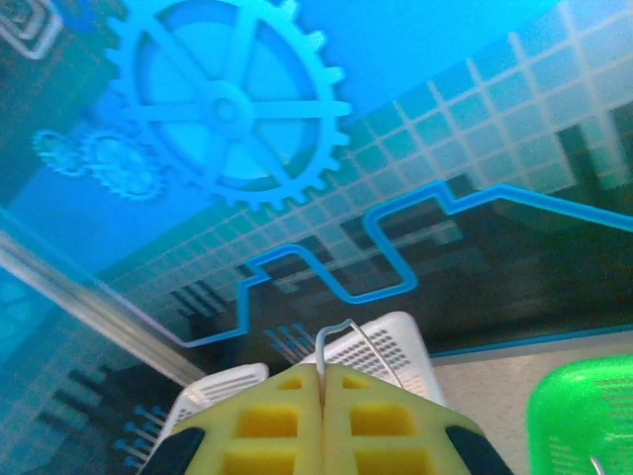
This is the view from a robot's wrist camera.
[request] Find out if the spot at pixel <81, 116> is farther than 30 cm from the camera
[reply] Yes.
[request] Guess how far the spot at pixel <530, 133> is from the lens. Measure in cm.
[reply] I'd say 36.9 cm.
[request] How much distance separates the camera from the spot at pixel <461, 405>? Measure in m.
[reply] The camera is 0.548 m from the spot at pixel <461, 405>.
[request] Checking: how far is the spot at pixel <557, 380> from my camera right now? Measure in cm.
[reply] Roughly 40.0 cm from the viewpoint.
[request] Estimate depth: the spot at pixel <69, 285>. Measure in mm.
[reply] About 809 mm from the camera.
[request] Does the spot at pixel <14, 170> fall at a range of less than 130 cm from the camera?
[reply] Yes.
